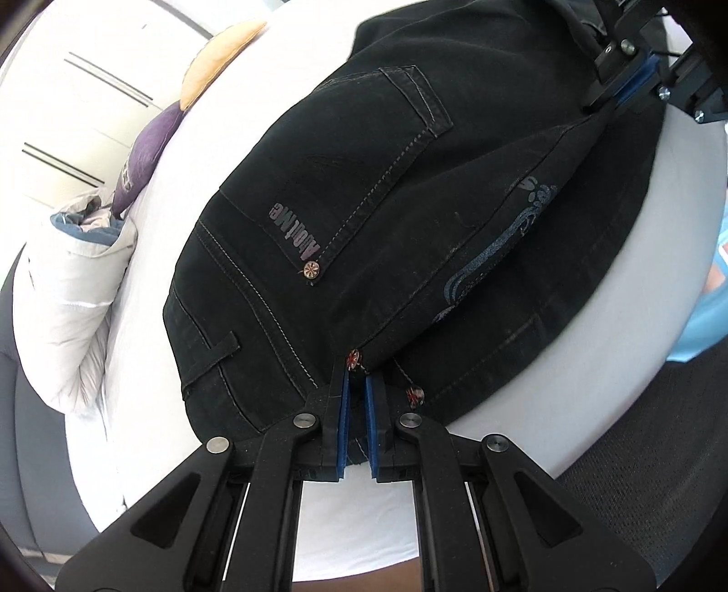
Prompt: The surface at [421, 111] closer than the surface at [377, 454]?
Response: No

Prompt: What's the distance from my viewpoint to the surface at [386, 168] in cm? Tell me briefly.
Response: Depth: 14.1 cm.

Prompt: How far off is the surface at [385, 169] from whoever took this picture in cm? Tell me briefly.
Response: 14.1 cm.

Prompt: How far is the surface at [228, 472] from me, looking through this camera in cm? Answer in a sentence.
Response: The surface at [228, 472] sits about 5.9 cm away.

